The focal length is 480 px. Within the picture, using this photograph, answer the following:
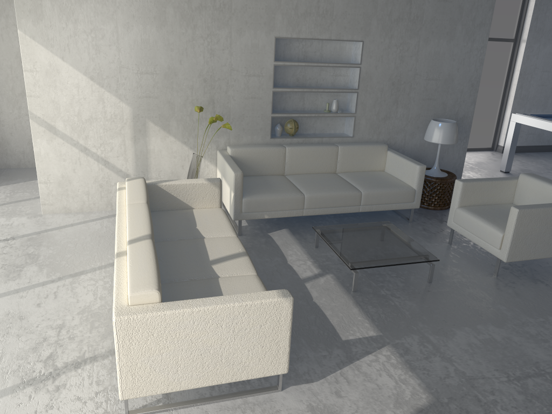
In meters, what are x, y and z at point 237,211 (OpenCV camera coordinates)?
(-0.33, 0.04, 4.17)

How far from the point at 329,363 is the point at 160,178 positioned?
274 centimetres

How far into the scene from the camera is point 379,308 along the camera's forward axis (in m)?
3.26

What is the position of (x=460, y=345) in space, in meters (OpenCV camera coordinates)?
(1.13, 0.84, 2.91)

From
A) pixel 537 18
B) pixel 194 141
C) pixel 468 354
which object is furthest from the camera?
pixel 537 18

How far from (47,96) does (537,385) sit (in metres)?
4.24

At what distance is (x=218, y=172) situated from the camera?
4.76 metres

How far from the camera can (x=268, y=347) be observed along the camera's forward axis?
2282 mm

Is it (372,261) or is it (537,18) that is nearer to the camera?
(372,261)

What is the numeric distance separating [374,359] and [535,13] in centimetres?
665

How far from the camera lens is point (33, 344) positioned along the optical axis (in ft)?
8.95

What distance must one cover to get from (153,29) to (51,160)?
4.96 ft

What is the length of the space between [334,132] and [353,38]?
1.02 meters

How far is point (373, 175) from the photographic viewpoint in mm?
4915

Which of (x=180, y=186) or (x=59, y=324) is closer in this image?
(x=59, y=324)

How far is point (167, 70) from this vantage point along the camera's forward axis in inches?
173

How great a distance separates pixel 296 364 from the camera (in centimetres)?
268

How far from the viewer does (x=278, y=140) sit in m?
4.93

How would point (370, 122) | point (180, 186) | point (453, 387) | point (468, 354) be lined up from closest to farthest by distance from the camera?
point (453, 387) < point (468, 354) < point (180, 186) < point (370, 122)

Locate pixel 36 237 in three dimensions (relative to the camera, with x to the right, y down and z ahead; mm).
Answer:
(-2023, 257, 4037)

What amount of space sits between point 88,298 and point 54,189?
170 centimetres

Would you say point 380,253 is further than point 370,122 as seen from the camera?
No

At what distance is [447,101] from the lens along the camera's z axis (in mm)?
5339
